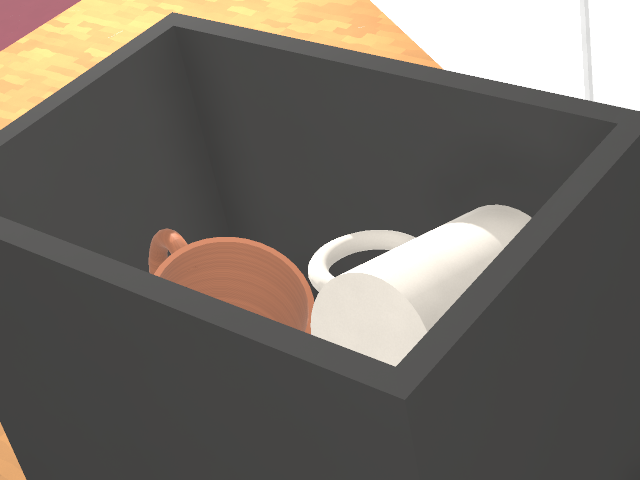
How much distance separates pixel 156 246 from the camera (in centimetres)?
66.8

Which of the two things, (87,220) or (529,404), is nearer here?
(529,404)

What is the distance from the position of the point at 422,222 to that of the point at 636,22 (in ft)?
0.753

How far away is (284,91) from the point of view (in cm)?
69.2

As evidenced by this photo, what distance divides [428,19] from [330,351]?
63.2 centimetres

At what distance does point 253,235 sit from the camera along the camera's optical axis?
31.16 inches

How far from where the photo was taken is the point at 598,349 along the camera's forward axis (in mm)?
579

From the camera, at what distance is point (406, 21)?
1.115 m

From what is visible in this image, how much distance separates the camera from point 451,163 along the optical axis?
0.644m

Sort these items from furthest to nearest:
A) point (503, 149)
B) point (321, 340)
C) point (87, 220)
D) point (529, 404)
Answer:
1. point (87, 220)
2. point (503, 149)
3. point (529, 404)
4. point (321, 340)

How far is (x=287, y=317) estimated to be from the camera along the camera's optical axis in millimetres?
658

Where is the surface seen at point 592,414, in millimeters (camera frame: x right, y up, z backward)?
(127, -81, -594)

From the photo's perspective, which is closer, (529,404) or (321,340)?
(321,340)

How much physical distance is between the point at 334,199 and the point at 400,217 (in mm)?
46

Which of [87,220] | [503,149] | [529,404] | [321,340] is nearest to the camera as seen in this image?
[321,340]

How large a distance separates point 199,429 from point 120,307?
0.219 ft

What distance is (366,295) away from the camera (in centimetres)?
54.3

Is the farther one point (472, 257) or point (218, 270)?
point (218, 270)

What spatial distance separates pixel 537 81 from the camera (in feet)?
2.928

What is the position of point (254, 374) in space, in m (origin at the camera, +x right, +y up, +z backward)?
(-0.026, -0.053, -0.504)

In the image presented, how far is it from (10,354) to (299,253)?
0.199 meters

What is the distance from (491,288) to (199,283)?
213 millimetres

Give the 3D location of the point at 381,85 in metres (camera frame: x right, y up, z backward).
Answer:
(0.031, 0.078, -0.643)
